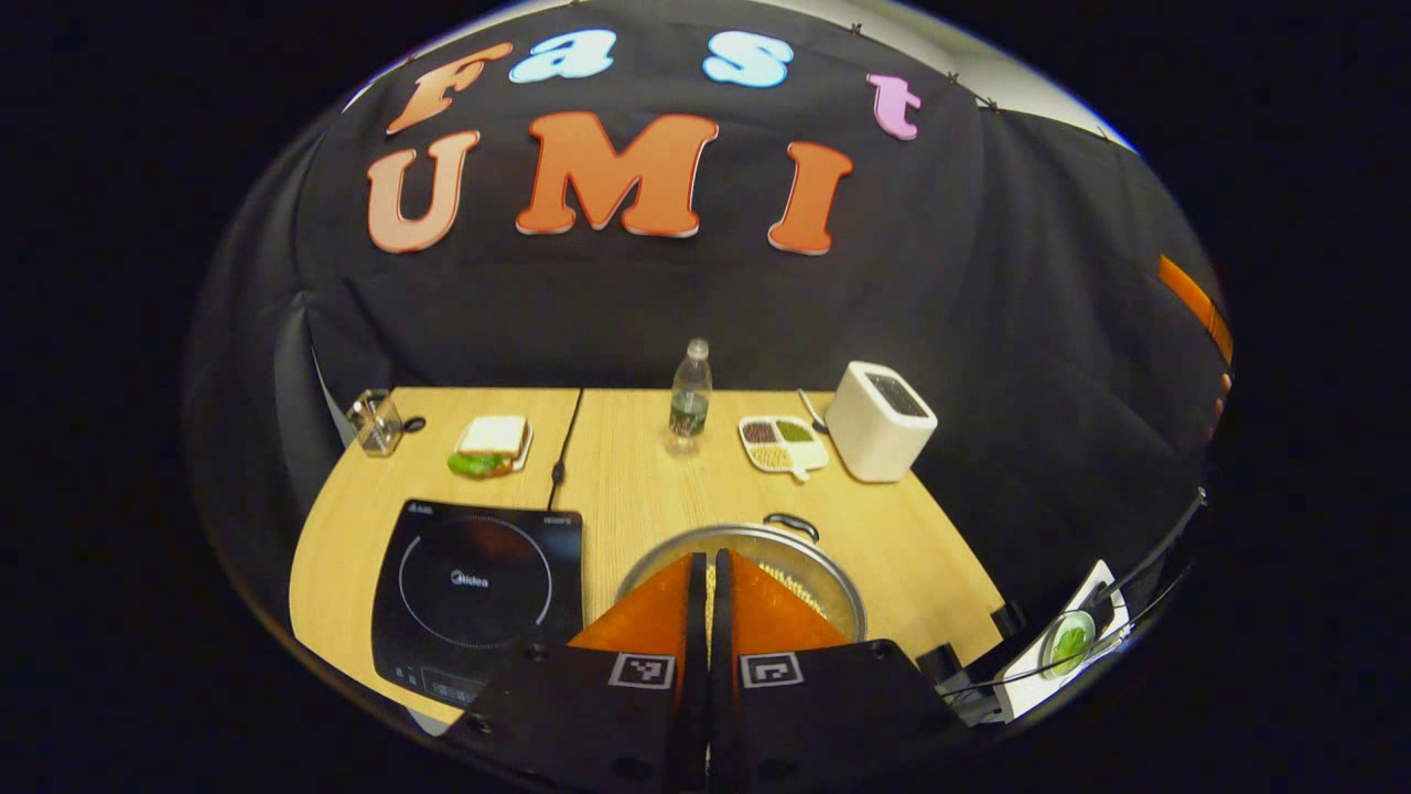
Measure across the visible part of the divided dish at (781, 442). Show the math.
Real span ≈ 16.2 cm
Opposite edges: (740, 433), (828, 457)
Apparent span = sqrt((828 - 740)^2 + (457 - 433)^2) = 91 px
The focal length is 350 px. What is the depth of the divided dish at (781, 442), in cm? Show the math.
Distance from the camera = focal length * real span / apparent span = 350 * 16.2 / 91 = 62.3 cm
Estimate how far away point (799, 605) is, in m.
0.09
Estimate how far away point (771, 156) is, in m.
0.46
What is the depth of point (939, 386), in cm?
68.2
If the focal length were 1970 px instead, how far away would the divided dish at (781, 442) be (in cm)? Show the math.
Distance from the camera = focal length * real span / apparent span = 1970 * 16.2 / 91 = 350.7 cm
